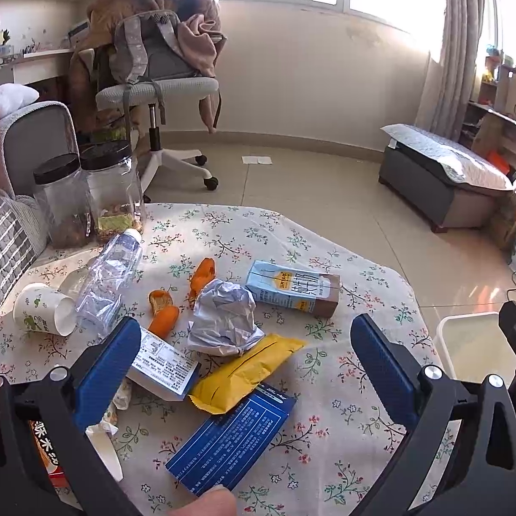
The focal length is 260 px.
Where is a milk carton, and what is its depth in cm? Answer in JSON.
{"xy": [293, 290], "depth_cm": 31.2}
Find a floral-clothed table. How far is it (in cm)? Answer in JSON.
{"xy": [336, 390], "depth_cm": 23.6}
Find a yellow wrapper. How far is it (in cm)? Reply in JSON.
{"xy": [247, 373], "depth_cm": 21.7}
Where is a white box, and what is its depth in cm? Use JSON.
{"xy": [163, 366], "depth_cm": 22.6}
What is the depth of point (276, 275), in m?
0.33
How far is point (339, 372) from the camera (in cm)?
25.2
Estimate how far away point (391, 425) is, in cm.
19.4
